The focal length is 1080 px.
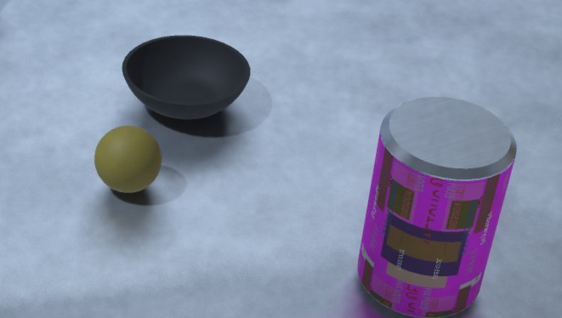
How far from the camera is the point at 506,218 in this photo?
0.705m

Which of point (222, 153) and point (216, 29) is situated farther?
point (216, 29)

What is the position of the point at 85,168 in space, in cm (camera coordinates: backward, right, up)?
(-71.1, -12.9, -0.6)

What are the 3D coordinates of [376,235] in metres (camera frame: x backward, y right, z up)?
(-0.608, 0.054, -0.043)

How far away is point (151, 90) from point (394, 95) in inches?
7.09

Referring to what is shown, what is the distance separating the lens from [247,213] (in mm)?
688

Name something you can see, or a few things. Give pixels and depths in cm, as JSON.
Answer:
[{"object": "ball", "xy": [127, 159], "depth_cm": 66.6}, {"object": "bowl", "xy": [185, 76], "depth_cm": 79.8}, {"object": "can", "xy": [434, 205], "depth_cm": 57.1}]

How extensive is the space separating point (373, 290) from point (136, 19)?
0.350m

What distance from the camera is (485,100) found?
0.814m

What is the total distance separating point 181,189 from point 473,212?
0.687 feet

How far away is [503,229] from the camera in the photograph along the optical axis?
2.281 feet

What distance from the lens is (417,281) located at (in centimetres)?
60.4

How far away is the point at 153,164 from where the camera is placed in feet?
2.217

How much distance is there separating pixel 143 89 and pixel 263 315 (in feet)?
0.745

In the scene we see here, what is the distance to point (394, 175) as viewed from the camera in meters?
0.577

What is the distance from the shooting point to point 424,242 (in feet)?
1.926

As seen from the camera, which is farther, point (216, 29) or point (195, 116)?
point (216, 29)

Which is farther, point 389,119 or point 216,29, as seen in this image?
point 216,29
